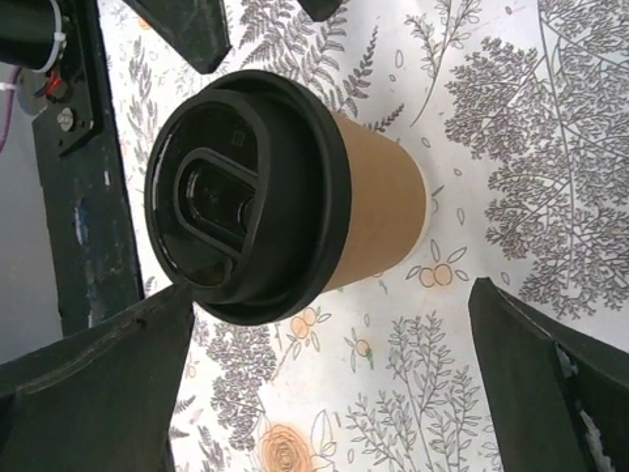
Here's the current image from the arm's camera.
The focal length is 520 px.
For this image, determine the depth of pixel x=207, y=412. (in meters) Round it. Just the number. 0.34
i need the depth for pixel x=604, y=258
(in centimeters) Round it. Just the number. 19
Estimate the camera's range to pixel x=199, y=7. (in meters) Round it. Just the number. 0.13
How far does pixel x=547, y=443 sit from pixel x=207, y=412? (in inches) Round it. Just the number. 11
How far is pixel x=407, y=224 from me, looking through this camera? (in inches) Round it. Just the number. 8
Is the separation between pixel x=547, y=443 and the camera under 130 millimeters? Yes
